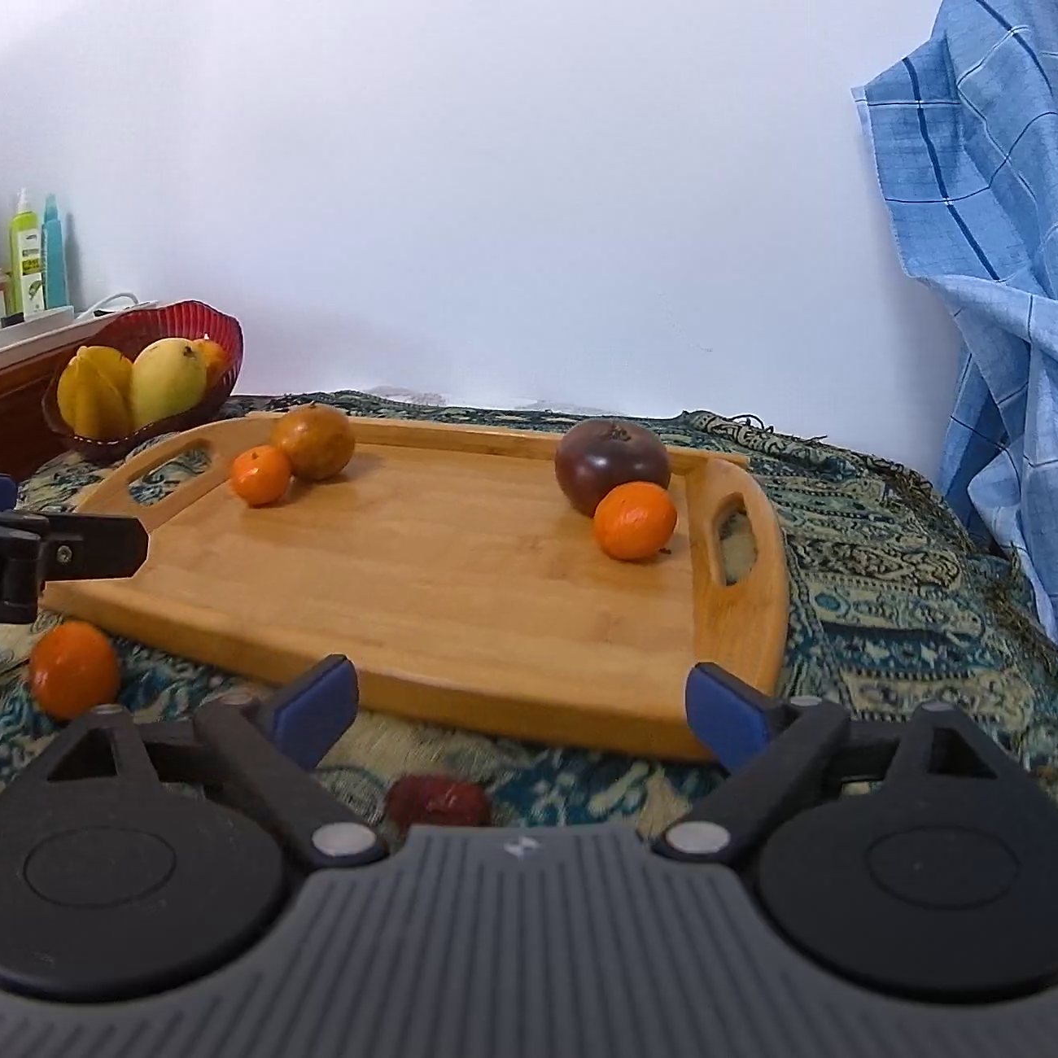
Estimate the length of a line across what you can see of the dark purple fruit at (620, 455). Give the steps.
Real size ≈ 6.1 cm
Endpoints: (558, 480), (660, 440)
Apparent size = √((660 − 558)² + (480 − 440)²) = 110 px
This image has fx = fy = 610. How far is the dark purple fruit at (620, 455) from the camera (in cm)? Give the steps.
Distance from the camera = focal length × real size ÷ apparent size = 610 × 6.1 ÷ 110 = 33.8 cm
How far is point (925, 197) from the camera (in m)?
0.44
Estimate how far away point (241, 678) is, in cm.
21.6
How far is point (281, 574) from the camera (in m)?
0.27
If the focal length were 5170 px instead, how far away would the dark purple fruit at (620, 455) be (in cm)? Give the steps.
Distance from the camera = focal length × real size ÷ apparent size = 5170 × 6.1 ÷ 110 = 286.7 cm
